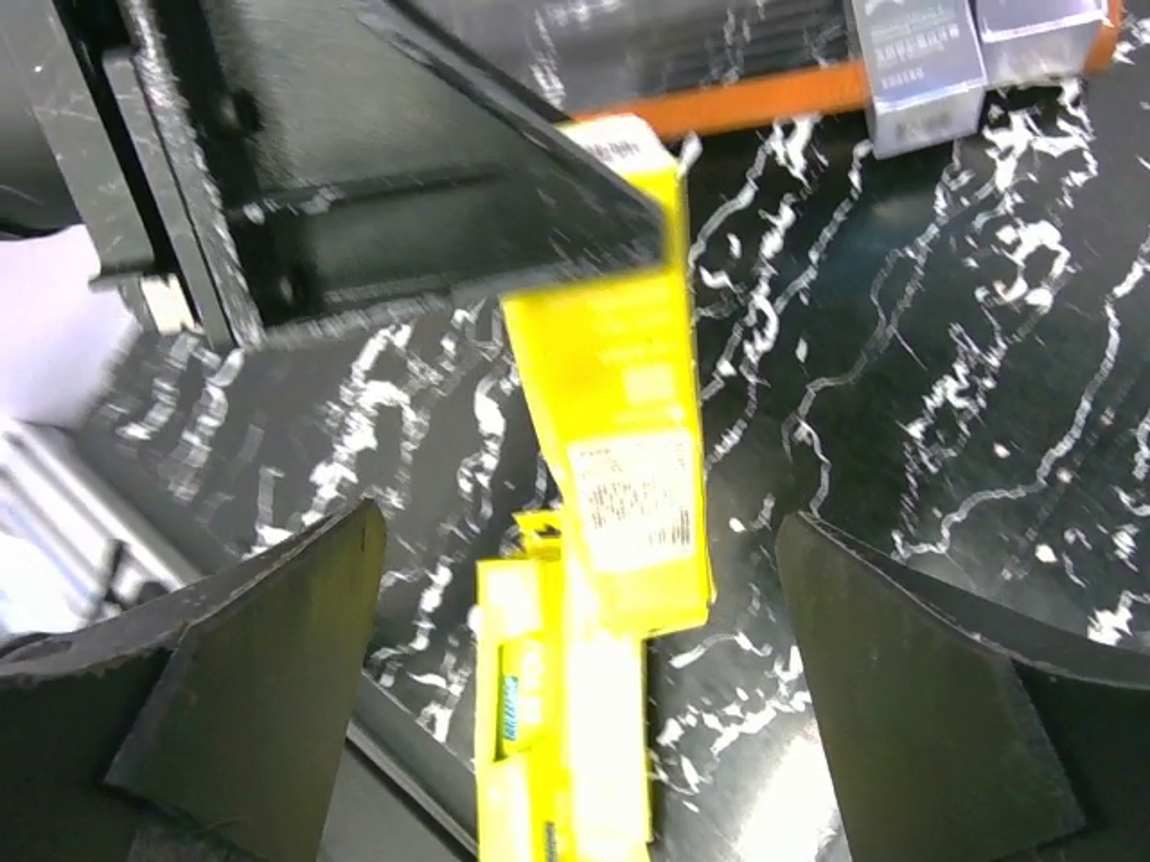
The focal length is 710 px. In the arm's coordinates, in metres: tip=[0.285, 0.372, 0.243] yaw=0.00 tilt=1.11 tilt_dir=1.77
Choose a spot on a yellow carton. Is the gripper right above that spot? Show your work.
Yellow carton: at (604, 349)
Spot straight below the gripper: (663, 545)
Error right in the image ≈ 0.004 m
Error up in the image ≈ 0.043 m
Image right, in the arm's axes = (cos(yaw), sin(yaw)) = (cos(0.00), sin(0.00)) = (1.000, 0.000)
Image up, in the arm's axes = (-sin(yaw), cos(yaw)) = (0.000, 1.000)
Move = error right · image right + error up · image up = 0.004 · (1.000, 0.000) + 0.043 · (0.000, 1.000) = (0.004, 0.043) m
Target = tip + move = (0.285, 0.372) + (0.004, 0.043) = (0.289, 0.415) m
Distance to move = √(0.004² + 0.043²) = 0.043 m
Lined up (within 0.02 m)? 0.043 ≥ 0.02, so no
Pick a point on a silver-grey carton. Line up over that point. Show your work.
Silver-grey carton: at (920, 52)
Spot straight below the gripper: (663, 545)
Error right in the image ≈ 0.096 m
Error up in the image ≈ 0.210 m
Image right, in the arm's axes = (cos(yaw), sin(yaw)) = (cos(0.00), sin(0.00)) = (1.000, 0.000)
Image up, in the arm's axes = (-sin(yaw), cos(yaw)) = (0.000, 1.000)
Move = error right · image right + error up · image up = 0.096 · (1.000, 0.000) + 0.210 · (0.000, 1.000) = (0.096, 0.210) m
Target = tip + move = (0.285, 0.372) + (0.096, 0.210) = (0.381, 0.582) m
Distance to move = √(0.096² + 0.210²) = 0.231 m
Lined up before moving (within 0.02 m)? 0.231 ≥ 0.02, so no
